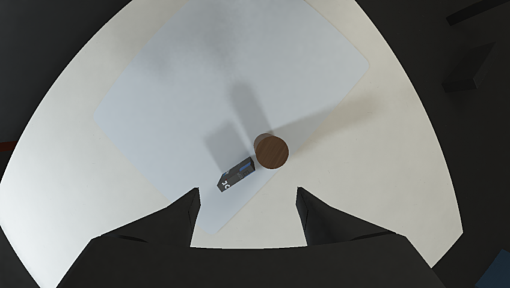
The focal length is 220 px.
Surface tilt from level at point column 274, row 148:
0°
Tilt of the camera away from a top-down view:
5°
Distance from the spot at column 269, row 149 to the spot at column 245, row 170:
3.6 centimetres
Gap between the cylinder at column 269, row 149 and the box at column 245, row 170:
0.8 centimetres
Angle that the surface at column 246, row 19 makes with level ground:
0°
